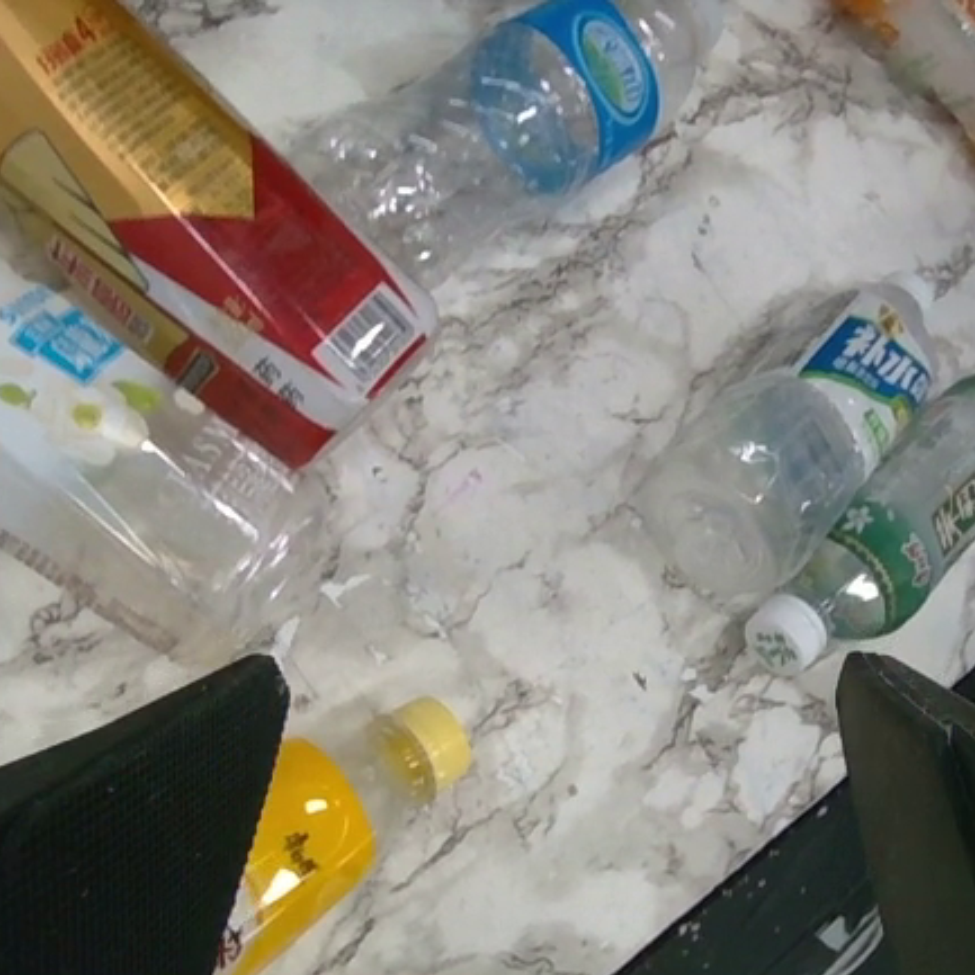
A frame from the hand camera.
- A bar sliding in from the right side of the image would reach which one last, the green bottle @ (x=971, y=460) or the marble?
(1) the green bottle (2) the marble
- (2)
- After mirroring the image horizontally, which of the two has the larger x coordinate, the marble or the green bottle @ (x=971, y=460)?
(1) the marble (2) the green bottle
- (1)
- Suppose someone insists the green bottle @ (x=971, y=460) is not closer to the camera than the yellow bottle @ (x=388, y=771). Are they right or wrong?
(1) wrong (2) right
- (2)
- If someone wrongly assumed the yellow bottle @ (x=388, y=771) and the green bottle @ (x=971, y=460) were equally far from the camera, would they overestimate or underestimate how big the green bottle @ (x=971, y=460) is compared with the yellow bottle @ (x=388, y=771)?
(1) underestimate (2) overestimate
- (1)
